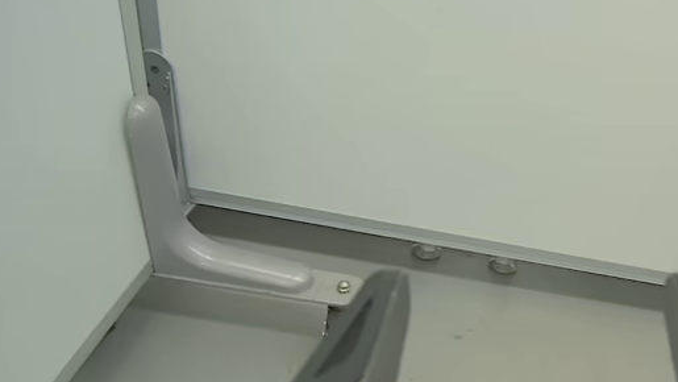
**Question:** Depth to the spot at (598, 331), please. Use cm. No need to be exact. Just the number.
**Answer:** 79

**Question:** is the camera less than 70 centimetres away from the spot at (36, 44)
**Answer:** Yes

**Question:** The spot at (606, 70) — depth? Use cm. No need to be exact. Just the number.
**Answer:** 66

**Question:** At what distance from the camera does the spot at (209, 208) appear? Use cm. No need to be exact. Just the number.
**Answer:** 92

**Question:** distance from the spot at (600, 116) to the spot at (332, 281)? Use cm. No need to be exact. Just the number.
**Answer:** 35

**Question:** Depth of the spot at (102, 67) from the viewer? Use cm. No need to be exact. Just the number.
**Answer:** 62

